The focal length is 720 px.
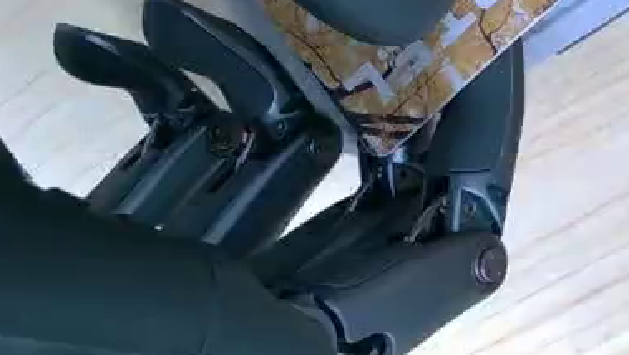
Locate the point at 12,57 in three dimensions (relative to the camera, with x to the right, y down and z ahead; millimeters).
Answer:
(-80, -33, 206)

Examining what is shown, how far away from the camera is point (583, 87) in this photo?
0.535 ft

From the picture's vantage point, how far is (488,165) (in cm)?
13.1

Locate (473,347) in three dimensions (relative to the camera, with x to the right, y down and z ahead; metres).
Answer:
(0.045, 0.047, 0.201)

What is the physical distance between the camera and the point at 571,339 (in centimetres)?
19.2

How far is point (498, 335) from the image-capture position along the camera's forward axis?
0.648 ft

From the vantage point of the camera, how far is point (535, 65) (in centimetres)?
16.3

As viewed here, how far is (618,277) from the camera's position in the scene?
18.1cm

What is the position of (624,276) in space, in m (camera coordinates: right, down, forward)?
(0.081, 0.026, 0.181)

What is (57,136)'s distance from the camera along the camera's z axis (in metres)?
0.214

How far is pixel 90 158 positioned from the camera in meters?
0.215

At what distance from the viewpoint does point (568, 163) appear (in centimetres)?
17.2
